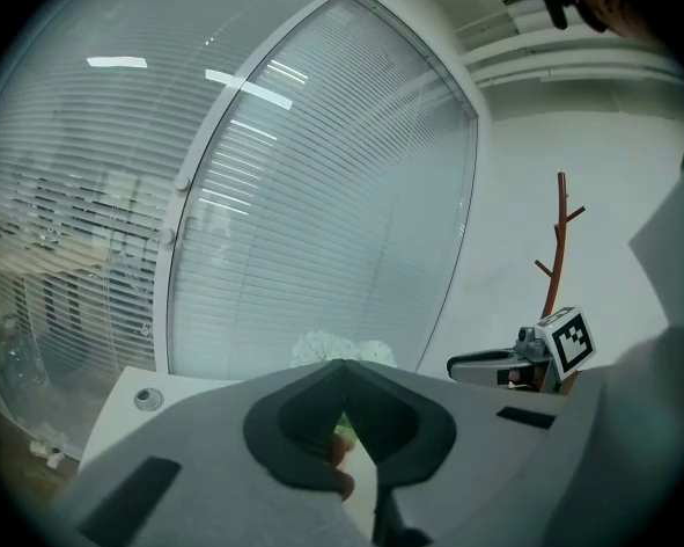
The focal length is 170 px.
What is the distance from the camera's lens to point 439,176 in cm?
64.6

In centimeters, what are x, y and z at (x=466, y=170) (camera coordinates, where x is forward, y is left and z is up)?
(76.5, -69.1, 57.0)

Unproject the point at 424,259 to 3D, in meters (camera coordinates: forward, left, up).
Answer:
(0.691, -0.344, 0.061)

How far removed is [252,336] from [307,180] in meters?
0.419

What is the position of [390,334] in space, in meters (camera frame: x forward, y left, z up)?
(0.687, -0.201, -0.252)

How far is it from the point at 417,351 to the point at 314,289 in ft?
2.348

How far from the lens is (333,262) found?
1.586ft

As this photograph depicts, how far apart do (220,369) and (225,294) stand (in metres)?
0.213

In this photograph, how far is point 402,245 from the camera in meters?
0.605

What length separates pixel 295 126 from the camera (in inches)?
13.61

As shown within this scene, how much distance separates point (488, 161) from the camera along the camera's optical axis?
749mm

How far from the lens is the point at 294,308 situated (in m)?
0.454

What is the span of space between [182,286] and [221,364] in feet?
0.738

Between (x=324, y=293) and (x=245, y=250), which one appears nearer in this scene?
(x=245, y=250)

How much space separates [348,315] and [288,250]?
11.08 inches

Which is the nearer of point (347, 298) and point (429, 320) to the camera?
point (347, 298)

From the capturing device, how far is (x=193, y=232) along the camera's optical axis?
29.6 centimetres

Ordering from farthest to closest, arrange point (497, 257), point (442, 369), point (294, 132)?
1. point (442, 369)
2. point (497, 257)
3. point (294, 132)

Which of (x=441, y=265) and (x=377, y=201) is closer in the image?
(x=377, y=201)

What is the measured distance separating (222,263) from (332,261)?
0.275 m

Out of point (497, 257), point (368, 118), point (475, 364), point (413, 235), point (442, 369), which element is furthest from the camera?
point (442, 369)

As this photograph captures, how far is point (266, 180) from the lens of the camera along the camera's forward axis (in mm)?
350

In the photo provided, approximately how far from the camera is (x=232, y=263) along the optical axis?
13.89 inches
